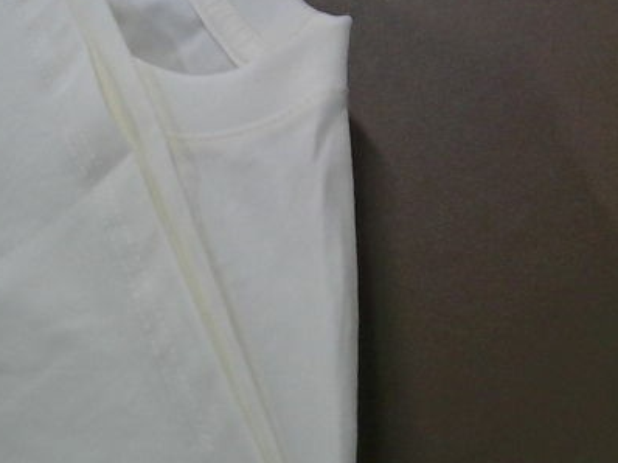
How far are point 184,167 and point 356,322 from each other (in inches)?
2.99

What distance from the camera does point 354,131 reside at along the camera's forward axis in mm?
234

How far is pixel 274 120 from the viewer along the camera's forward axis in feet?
0.73

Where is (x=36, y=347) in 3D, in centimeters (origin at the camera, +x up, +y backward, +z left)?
(-3.8, -23.5, 9.0)

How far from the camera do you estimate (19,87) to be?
0.818 feet

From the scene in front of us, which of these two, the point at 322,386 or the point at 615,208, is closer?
the point at 322,386

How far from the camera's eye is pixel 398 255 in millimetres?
229

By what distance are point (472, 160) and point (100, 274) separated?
12.6cm

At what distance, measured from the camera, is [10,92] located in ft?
0.82

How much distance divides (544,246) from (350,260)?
63 millimetres

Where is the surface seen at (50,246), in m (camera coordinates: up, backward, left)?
(-0.005, -0.240, 0.088)

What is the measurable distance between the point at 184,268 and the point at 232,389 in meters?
0.04

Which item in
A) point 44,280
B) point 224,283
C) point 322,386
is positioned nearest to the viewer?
point 322,386

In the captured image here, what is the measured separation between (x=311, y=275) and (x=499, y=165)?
0.234ft

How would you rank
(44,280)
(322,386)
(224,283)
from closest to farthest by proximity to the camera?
(322,386) → (224,283) → (44,280)

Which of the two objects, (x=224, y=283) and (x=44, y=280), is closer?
(x=224, y=283)

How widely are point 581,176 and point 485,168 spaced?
0.094 ft

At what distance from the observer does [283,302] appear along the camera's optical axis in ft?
0.68

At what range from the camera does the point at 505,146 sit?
0.746ft

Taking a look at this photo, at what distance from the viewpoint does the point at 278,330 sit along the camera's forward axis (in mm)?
203

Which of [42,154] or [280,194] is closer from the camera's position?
[280,194]

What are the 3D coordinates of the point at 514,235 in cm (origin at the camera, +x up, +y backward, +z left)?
(-0.1, -22.5, -6.3)

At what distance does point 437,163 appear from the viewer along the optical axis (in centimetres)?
23.0
